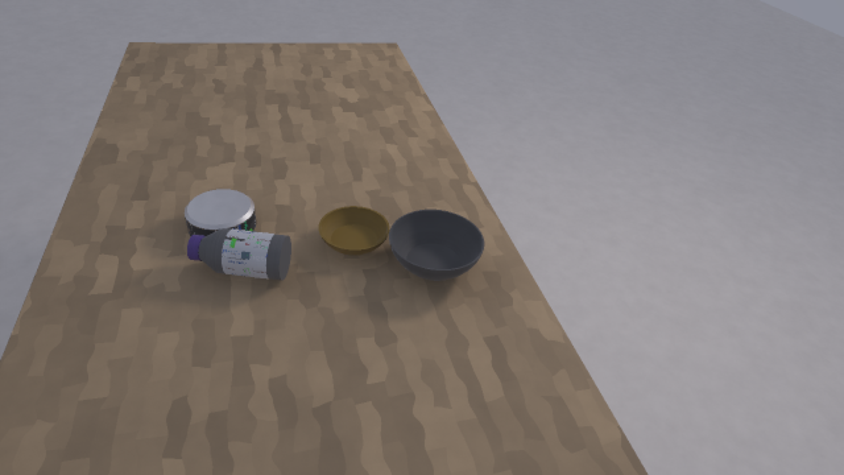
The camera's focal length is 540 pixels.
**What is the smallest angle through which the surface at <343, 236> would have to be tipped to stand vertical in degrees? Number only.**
90

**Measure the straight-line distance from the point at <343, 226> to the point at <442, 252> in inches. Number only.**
5.5

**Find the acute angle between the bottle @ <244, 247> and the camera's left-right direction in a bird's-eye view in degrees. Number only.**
4

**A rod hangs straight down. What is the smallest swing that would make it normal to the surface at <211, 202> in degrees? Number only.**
0

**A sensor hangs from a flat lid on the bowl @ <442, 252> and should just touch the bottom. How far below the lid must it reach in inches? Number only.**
1.5

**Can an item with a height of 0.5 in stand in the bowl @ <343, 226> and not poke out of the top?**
yes

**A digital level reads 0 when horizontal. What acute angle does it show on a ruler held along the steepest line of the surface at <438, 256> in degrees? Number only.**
0

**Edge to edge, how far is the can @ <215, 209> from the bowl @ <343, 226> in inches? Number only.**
3.4

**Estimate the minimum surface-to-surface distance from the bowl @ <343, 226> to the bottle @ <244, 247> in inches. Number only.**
1.5

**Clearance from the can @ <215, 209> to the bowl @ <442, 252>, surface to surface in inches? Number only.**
7.1

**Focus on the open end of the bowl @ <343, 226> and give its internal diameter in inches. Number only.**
3.4

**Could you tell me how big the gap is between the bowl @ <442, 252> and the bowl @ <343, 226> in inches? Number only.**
0.4

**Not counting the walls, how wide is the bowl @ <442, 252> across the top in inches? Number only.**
4.5

